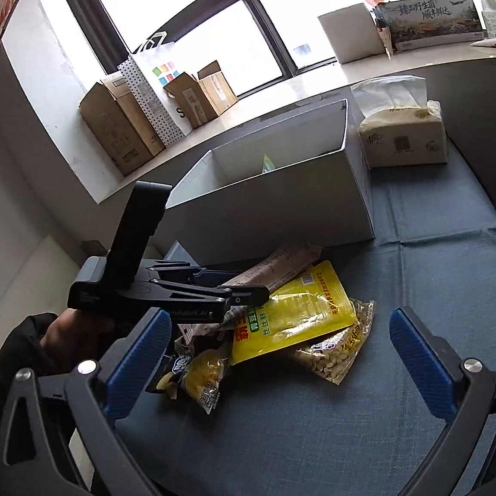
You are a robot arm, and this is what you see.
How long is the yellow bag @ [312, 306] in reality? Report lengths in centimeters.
11.2 cm
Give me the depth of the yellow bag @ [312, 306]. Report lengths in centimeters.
24.0 cm
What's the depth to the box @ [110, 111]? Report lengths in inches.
30.6 in
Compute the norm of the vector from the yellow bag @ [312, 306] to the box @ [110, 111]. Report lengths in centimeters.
100.1 cm
